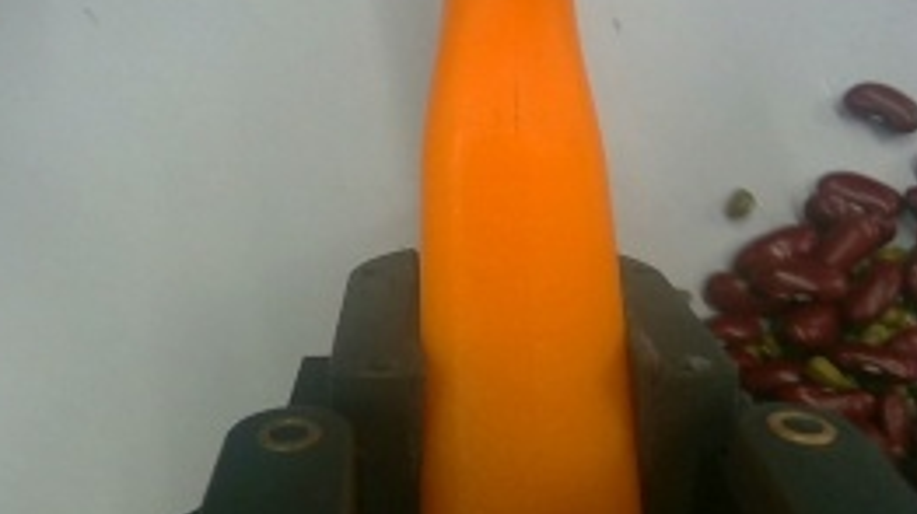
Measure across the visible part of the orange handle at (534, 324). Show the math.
Physical size ≈ 2.3 cm
Endpoints: (423, 327), (626, 323)
Apparent size = √((626 - 423)² + (327 - 323)²) = 203 px
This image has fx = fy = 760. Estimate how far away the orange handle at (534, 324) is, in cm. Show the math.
Depth = focal length · physical size / apparent size = 760 · 2.3 / 203 = 8.6 cm
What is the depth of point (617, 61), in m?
0.165
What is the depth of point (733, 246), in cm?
14.8
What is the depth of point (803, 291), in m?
0.139
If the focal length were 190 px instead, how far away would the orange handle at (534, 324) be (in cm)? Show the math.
Depth = focal length · physical size / apparent size = 190 · 2.3 / 203 = 2.2 cm
